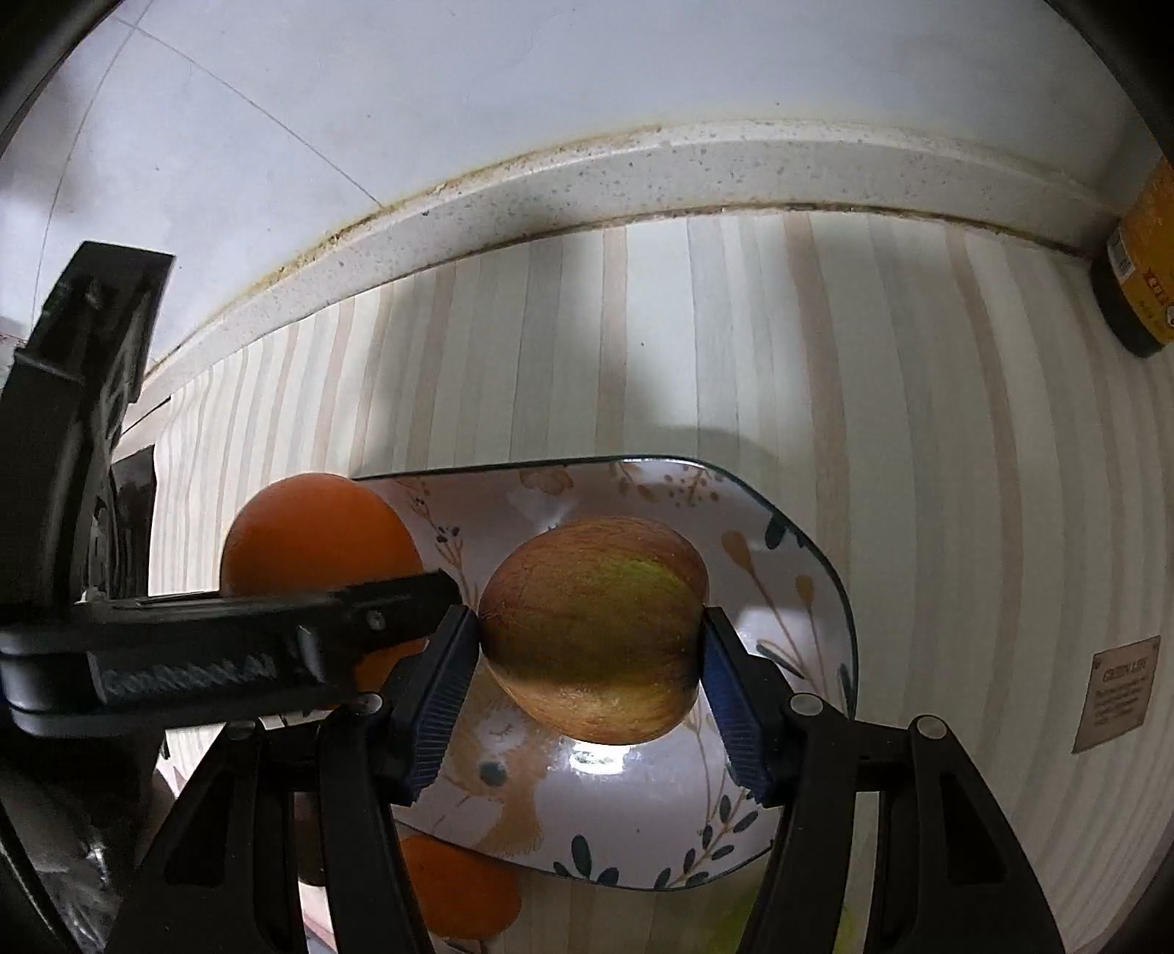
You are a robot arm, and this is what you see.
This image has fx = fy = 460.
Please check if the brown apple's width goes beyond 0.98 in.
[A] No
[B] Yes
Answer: [B] Yes
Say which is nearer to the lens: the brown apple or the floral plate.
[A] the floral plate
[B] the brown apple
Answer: [B] the brown apple
